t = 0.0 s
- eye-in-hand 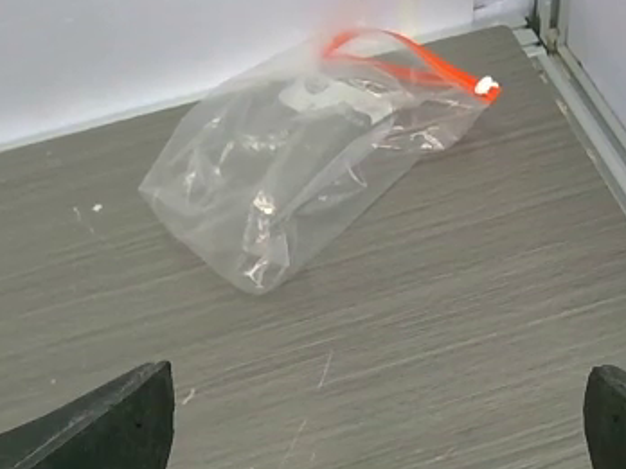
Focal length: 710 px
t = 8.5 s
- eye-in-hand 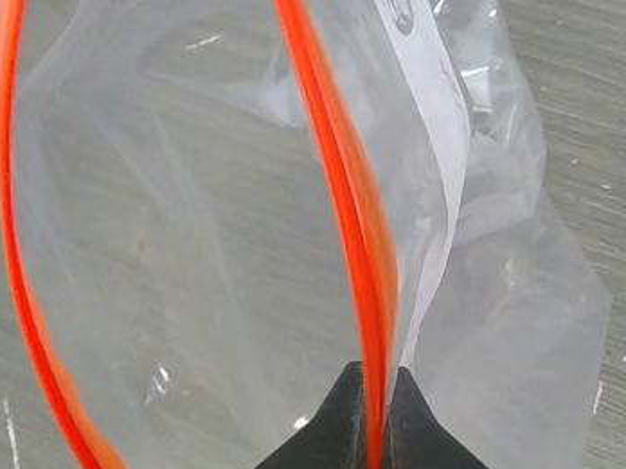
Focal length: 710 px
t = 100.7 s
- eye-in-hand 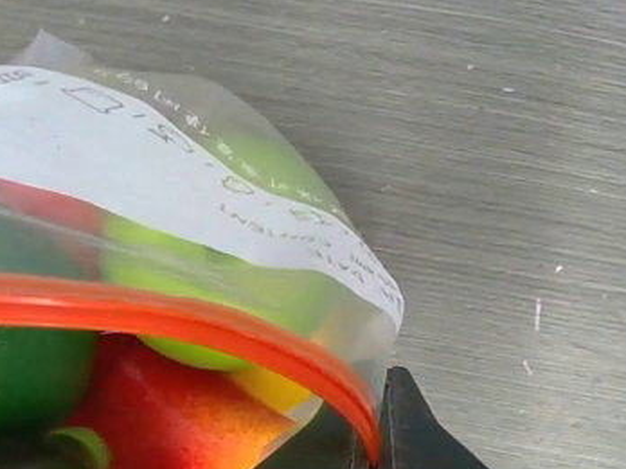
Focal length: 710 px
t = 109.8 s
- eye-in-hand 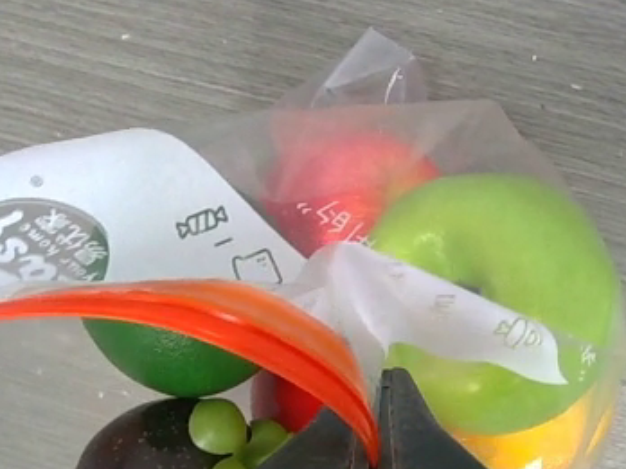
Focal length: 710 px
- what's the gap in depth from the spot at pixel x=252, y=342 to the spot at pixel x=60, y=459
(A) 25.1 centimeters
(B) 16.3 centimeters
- A
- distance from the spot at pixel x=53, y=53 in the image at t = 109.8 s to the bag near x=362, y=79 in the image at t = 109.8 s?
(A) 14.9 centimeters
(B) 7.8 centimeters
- A
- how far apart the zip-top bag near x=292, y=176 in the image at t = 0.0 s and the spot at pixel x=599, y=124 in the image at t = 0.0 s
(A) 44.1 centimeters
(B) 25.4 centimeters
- B
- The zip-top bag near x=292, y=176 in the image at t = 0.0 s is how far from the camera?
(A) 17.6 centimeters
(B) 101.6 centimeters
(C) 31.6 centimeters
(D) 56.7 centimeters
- D
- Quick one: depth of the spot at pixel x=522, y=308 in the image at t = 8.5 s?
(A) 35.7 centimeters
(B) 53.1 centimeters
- A
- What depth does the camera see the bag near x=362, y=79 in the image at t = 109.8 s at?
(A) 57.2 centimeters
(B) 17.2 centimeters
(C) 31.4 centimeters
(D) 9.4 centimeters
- C
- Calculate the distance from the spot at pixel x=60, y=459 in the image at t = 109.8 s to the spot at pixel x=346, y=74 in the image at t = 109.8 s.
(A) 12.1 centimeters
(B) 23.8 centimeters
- B
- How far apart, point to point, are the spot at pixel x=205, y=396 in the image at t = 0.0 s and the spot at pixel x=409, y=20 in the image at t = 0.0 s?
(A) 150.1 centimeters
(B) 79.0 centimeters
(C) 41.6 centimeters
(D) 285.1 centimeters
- C
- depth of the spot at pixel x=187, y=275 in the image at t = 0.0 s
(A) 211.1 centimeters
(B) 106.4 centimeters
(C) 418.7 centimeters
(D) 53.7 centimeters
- D
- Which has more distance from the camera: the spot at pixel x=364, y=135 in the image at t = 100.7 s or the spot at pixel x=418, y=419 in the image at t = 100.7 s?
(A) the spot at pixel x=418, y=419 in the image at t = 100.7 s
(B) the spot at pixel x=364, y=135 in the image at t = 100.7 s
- B
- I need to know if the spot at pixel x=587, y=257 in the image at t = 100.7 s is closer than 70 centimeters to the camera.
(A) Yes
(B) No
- A
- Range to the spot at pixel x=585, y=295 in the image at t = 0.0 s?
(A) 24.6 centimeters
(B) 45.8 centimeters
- B
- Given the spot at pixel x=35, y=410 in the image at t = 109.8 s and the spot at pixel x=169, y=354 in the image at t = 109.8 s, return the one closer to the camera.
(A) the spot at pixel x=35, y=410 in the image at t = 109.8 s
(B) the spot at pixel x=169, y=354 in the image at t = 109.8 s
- B
